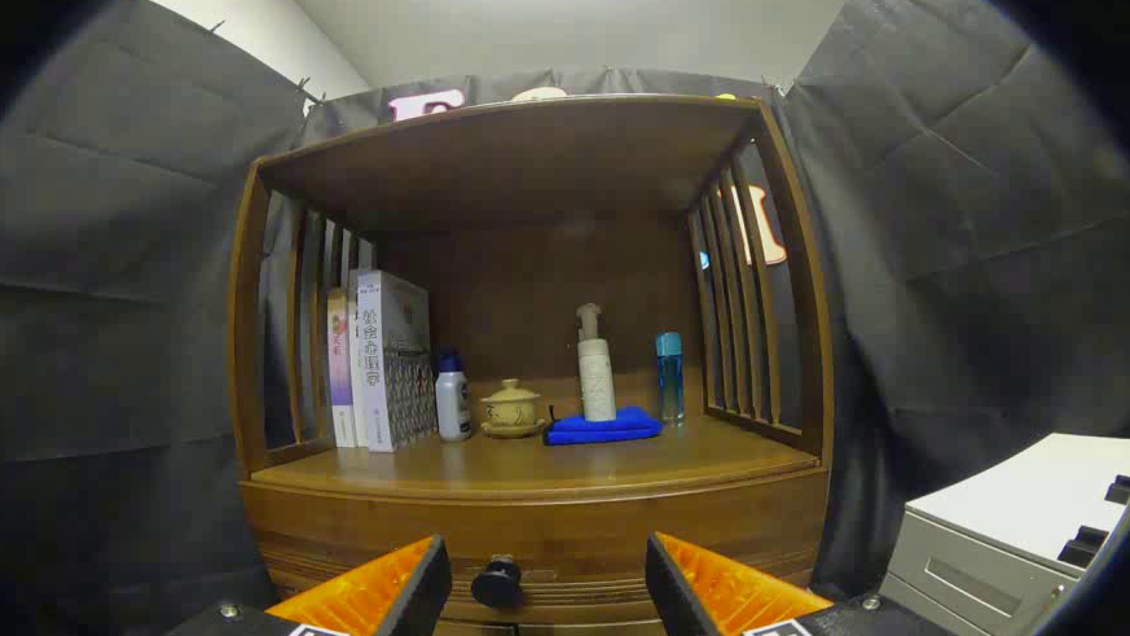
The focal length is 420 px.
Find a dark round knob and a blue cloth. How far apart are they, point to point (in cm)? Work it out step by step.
Dark round knob: at (496, 588), depth ≈ 26.2 cm
Blue cloth: at (633, 424), depth ≈ 49.3 cm
Offset across the image ≈ 17.2 cm
Depth offset = 49.3 - 26.2 = 23.1 cm
Distance = sqrt(offset across the image^2 + depth offset^2) = sqrt(17.2^2 + 23.1^2) = 28.8 cm
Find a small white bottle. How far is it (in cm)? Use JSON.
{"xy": [593, 349], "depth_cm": 57.8}
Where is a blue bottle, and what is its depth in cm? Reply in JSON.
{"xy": [668, 342], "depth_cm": 55.6}
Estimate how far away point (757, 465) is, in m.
0.315
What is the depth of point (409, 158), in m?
0.390
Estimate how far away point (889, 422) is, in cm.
79.5
